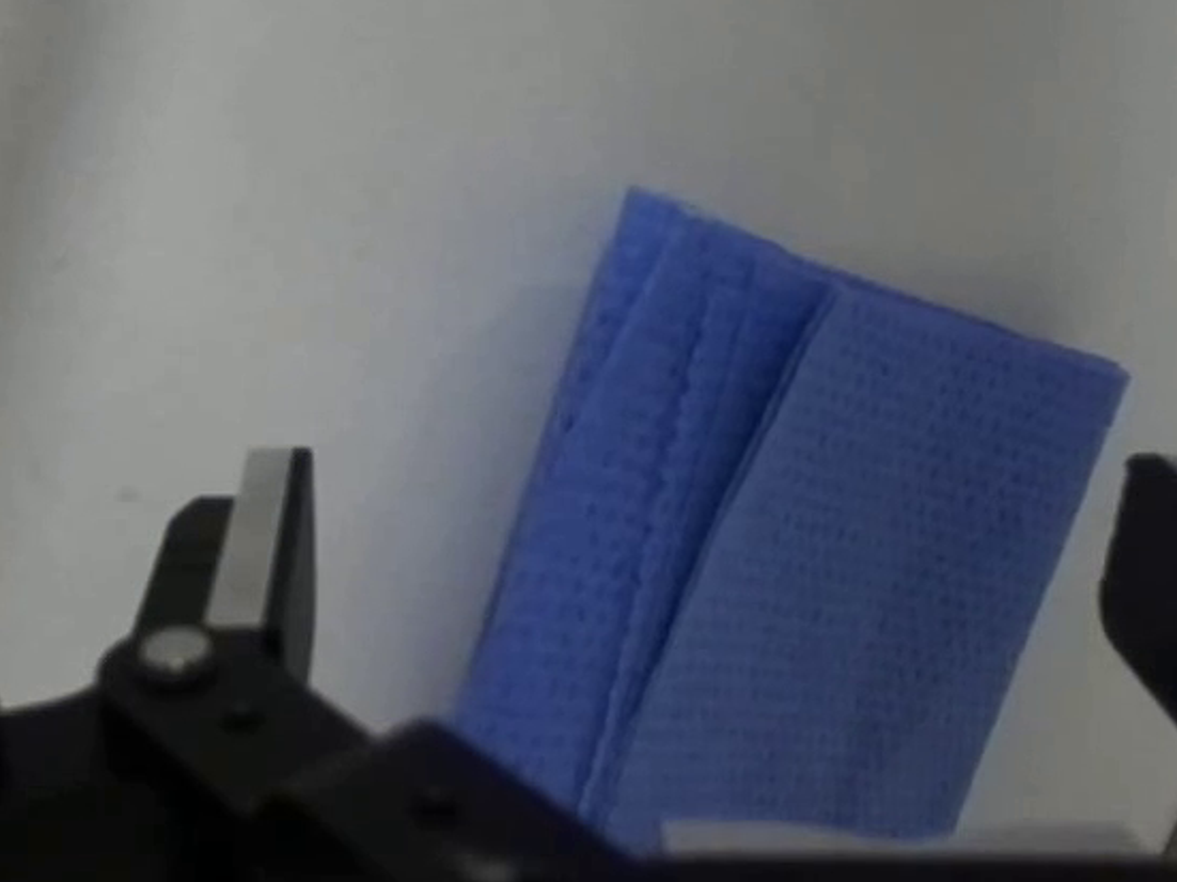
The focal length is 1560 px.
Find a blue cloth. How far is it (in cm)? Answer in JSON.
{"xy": [823, 445], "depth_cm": 23.8}
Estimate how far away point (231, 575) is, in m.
0.132
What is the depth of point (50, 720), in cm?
11.7
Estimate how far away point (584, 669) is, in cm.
22.6
